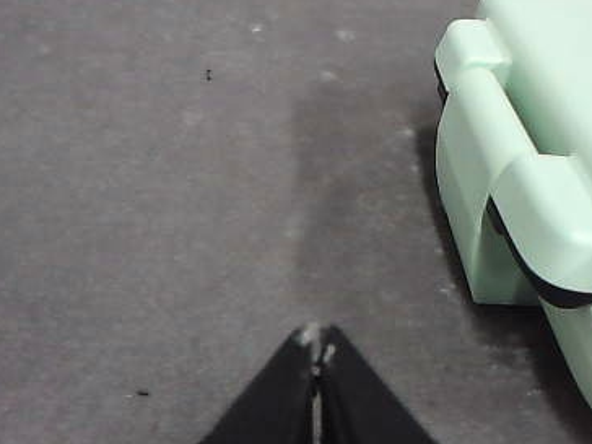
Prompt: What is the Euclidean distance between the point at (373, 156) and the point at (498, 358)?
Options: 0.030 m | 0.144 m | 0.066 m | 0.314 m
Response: 0.144 m

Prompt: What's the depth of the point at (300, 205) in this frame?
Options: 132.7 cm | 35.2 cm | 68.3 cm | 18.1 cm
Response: 35.2 cm

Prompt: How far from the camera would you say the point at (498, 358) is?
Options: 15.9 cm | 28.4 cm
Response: 28.4 cm

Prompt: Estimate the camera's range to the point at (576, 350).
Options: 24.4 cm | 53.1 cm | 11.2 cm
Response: 24.4 cm

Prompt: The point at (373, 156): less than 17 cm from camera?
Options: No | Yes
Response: No

